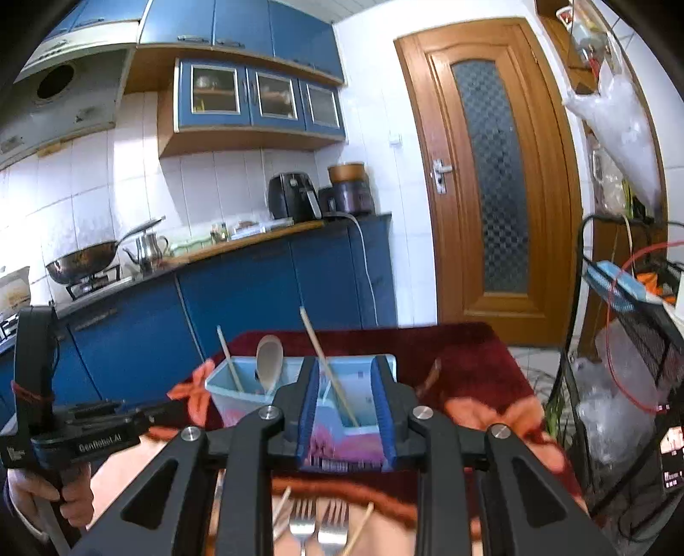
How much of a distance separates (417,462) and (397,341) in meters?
0.405

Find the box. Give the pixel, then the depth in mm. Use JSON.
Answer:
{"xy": [239, 401], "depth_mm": 218}

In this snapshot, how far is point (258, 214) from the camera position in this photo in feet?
4.595

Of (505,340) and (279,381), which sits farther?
(505,340)

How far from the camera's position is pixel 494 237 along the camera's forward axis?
114.6 cm

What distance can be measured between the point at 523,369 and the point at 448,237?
2.621 feet

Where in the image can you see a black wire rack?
(647, 326)

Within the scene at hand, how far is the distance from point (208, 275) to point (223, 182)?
2.456 feet

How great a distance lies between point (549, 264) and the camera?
1.011 metres

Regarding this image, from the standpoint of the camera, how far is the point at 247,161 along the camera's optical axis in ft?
4.239

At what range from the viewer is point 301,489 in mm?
209

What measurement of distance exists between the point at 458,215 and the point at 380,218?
461mm

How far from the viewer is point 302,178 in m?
1.226

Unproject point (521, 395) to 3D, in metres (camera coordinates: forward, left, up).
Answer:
(0.263, -0.230, -0.127)

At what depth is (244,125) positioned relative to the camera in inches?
36.94

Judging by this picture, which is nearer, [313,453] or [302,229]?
[313,453]

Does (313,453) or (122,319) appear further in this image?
(122,319)

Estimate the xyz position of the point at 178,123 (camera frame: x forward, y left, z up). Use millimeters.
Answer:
(716, 649, 688)

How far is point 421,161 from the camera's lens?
1281 mm
